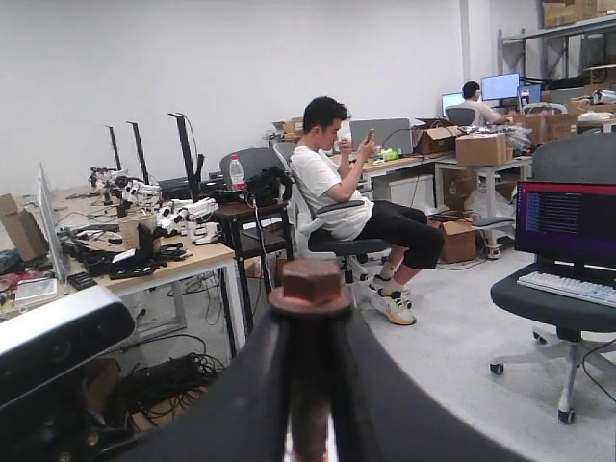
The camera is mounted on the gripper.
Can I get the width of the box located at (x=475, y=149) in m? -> roughly 0.20 meters
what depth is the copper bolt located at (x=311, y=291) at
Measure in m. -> roughly 0.11 meters
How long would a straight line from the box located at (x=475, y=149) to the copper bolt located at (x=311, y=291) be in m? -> roughly 3.28 meters
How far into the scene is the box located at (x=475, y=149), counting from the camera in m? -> roughly 3.16 meters
